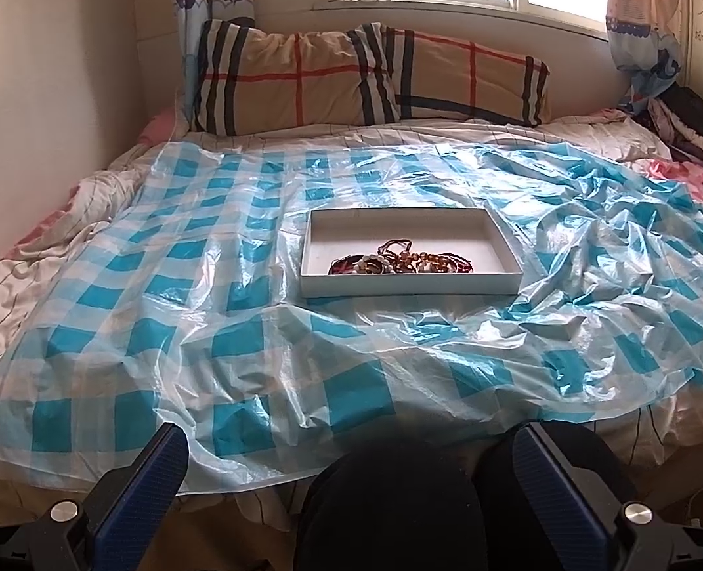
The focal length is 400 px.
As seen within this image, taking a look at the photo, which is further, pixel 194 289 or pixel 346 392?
pixel 194 289

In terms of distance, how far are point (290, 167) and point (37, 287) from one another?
0.655m

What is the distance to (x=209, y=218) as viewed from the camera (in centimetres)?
69.9

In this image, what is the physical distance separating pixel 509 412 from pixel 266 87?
114.5 cm

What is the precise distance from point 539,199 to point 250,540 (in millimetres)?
769

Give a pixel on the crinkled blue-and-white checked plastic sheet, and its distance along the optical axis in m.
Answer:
(192,306), 0.485 m

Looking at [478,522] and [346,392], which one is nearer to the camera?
[478,522]

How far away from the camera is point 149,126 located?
1121 mm

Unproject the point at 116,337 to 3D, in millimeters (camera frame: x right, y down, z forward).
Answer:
(-270, 56, 407)

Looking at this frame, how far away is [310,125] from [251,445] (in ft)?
3.465

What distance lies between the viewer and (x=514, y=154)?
989mm

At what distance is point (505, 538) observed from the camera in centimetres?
23.4

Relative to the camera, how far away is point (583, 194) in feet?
2.601

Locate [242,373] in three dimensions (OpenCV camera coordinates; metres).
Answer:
(-0.108, 0.086, 0.384)

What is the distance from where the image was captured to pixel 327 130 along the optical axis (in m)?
1.165

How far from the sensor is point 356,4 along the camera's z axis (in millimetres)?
1161

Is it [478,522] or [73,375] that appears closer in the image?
[478,522]

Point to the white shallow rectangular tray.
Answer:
(311, 253)

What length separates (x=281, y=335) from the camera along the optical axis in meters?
0.418
